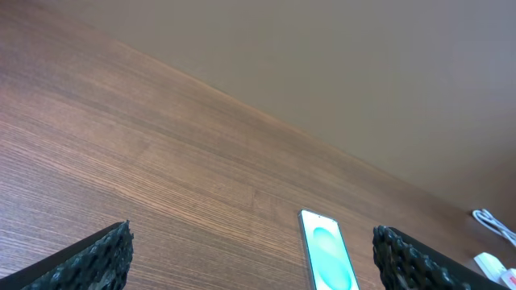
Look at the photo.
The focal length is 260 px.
end effector advance needed to reach the phone ... 16 cm.
the phone left or right of hand ... Right.
in-hand camera vertical offset from the gripper's centerline to the phone ... 21 cm down.
